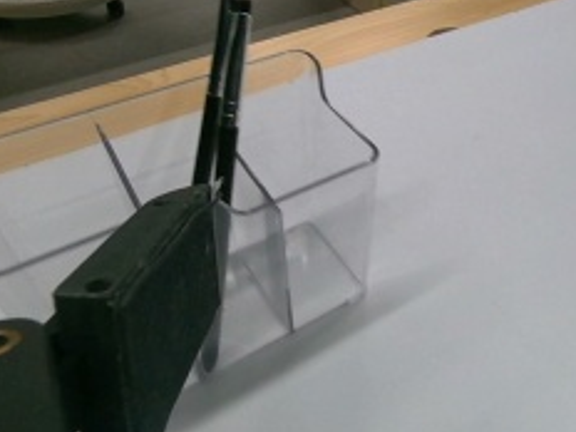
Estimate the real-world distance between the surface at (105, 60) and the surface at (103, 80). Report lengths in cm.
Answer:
10.4 centimetres
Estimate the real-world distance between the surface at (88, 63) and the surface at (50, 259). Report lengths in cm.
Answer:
156.7 centimetres
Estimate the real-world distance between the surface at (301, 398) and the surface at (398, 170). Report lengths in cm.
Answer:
14.8 centimetres
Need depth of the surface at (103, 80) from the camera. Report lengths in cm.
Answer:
150.9 centimetres
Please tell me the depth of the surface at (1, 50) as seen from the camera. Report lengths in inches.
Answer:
64.7 inches
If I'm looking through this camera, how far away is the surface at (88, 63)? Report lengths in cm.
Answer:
157.5 centimetres
